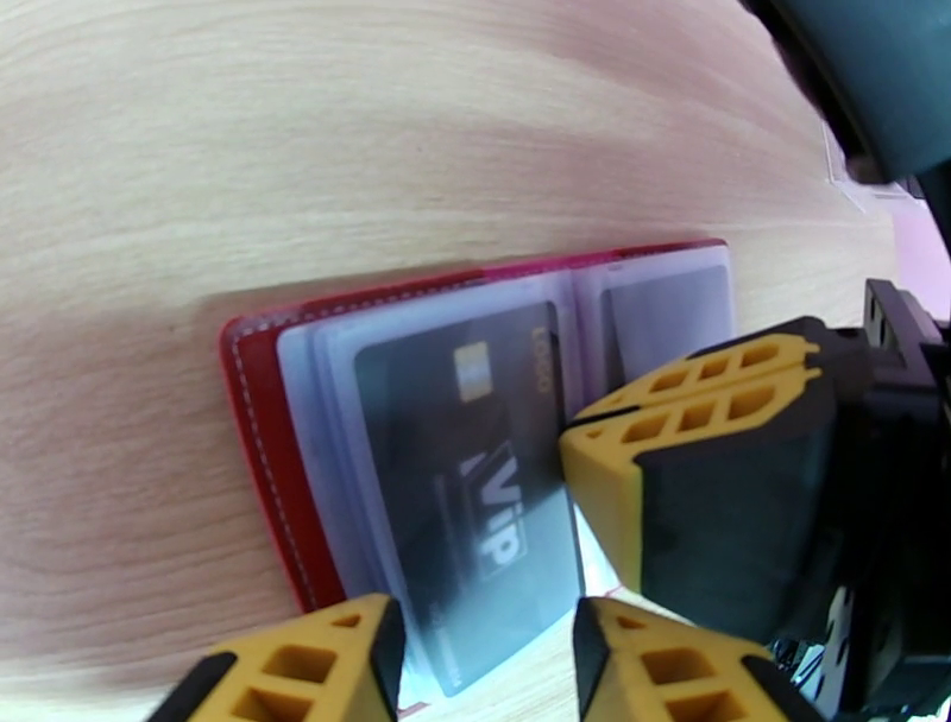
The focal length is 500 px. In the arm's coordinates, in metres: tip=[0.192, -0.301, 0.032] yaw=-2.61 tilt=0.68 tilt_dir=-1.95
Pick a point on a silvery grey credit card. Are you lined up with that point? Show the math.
Silvery grey credit card: pixel (464, 475)
Going straight down, the gripper lands at: (452, 586)
Offset right in the picture ≈ 0.004 m
Offset up in the picture ≈ 0.026 m
Picture right, in the arm's axes = (cos(yaw), sin(yaw)) = (cos(-2.61), sin(-2.61)) = (-0.862, -0.507)
Picture up, in the arm's axes = (-sin(yaw), cos(yaw)) = (0.507, -0.862)
Move = offset right * picture right + offset up * picture up = 0.004 * (-0.862, -0.507) + 0.026 * (0.507, -0.862) = (0.010, -0.024) m
Target = tip + move = (0.192, -0.301) + (0.010, -0.024) = (0.202, -0.325) m
Distance to move = sqrt(0.010^2 + (-0.024)^2) = 0.026 m
Lined up (within 0.02 m)? 0.026 >= 0.02, so no
